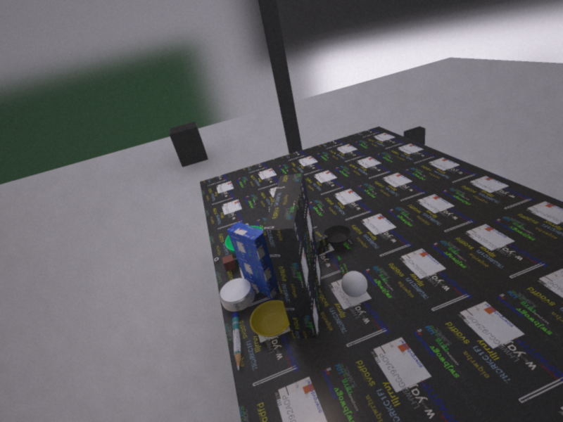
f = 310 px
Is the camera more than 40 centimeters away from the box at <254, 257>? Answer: Yes
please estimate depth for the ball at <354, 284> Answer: Close to 69 centimeters.
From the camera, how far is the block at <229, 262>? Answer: About 88 centimeters from the camera.
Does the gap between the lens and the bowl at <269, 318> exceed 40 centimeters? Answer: Yes
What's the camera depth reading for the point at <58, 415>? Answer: Roughly 130 centimeters from the viewpoint.
